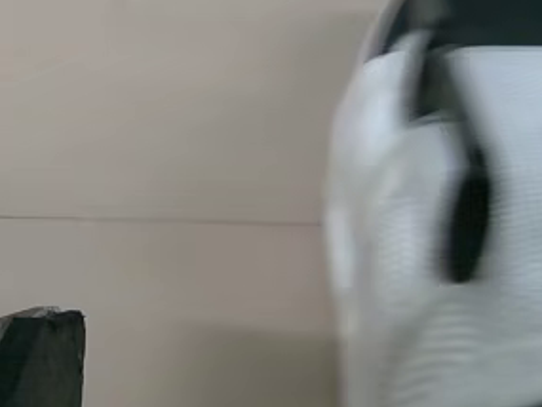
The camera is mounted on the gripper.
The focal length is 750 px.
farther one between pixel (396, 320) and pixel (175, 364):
pixel (175, 364)
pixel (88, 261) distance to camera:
13.9 cm
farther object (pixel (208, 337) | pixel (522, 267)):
pixel (208, 337)
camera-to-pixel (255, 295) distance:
13.6 cm
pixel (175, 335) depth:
12.6 cm
